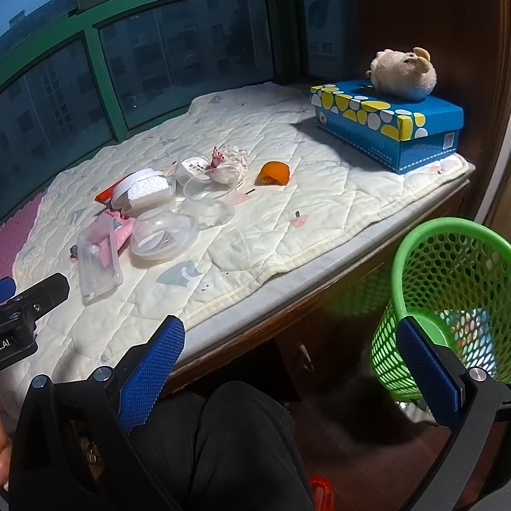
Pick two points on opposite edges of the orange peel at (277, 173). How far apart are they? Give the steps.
Physical size ≈ 4.3 cm
Opposite edges: (259, 172), (290, 174)
Size in pixels = √((290 - 259)² + (174 - 172)²) = 31 px
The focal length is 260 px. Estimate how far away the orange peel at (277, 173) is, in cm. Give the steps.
Distance = focal length × physical size / size in pixels = 260 × 4.3 / 31 = 36.1 cm
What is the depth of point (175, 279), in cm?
25.4
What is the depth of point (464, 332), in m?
0.420
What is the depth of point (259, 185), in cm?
35.6
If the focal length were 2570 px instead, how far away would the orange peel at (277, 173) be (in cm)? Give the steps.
Distance = focal length × physical size / size in pixels = 2570 × 4.3 / 31 = 356.5 cm
